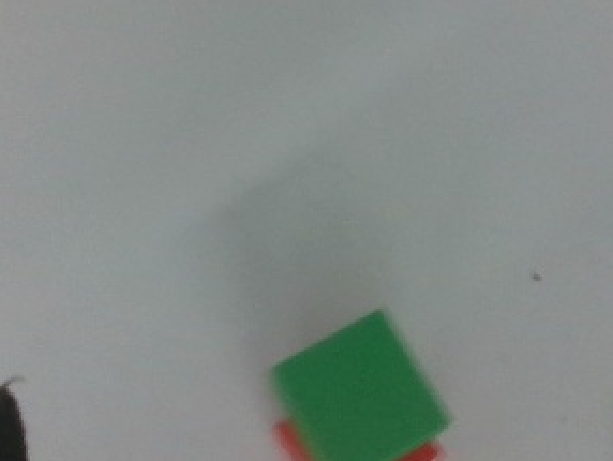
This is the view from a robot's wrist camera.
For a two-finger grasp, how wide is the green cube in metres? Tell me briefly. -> Probably around 0.049 meters.
